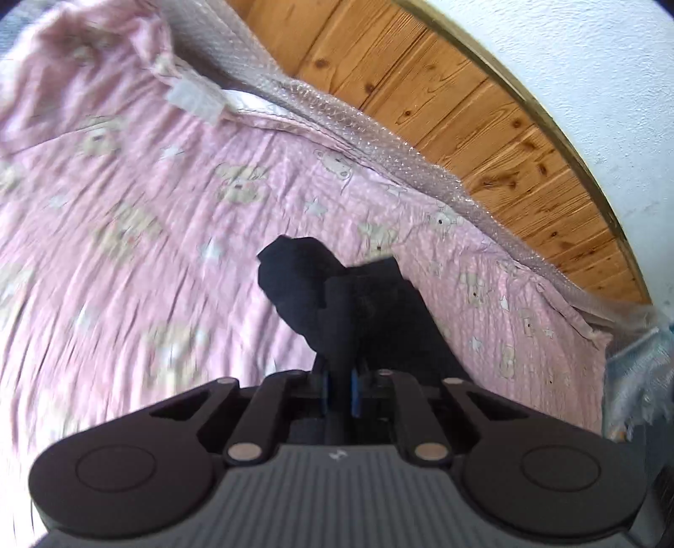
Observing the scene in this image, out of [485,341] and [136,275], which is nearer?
[136,275]

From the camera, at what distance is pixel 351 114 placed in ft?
1.093

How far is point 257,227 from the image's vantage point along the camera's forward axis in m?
0.290

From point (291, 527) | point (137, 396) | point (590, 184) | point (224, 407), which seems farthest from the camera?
point (590, 184)

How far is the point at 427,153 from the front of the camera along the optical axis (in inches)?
16.07

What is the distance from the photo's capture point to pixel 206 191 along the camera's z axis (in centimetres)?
27.5

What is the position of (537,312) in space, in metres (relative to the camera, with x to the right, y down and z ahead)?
(0.370, 0.052, 0.500)

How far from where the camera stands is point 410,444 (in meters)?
0.060

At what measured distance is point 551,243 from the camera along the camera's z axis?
498 mm

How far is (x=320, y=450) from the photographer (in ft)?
0.196

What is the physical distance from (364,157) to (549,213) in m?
0.340

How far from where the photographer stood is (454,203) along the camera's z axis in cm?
44.9

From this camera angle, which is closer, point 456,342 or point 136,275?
point 136,275

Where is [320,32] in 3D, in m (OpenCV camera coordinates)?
(-0.022, -0.296, 0.278)

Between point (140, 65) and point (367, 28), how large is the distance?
0.840 feet

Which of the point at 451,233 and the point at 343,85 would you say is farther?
the point at 451,233

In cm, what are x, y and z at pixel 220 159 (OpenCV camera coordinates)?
(-12.5, -13.1, 29.3)

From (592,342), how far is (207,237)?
92.0cm

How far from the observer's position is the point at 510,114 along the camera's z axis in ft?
1.054

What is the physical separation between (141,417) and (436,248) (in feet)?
1.315

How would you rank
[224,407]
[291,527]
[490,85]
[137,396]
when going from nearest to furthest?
[291,527] < [224,407] < [137,396] < [490,85]

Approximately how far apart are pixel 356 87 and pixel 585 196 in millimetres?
404

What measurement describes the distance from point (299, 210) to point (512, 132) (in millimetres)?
308
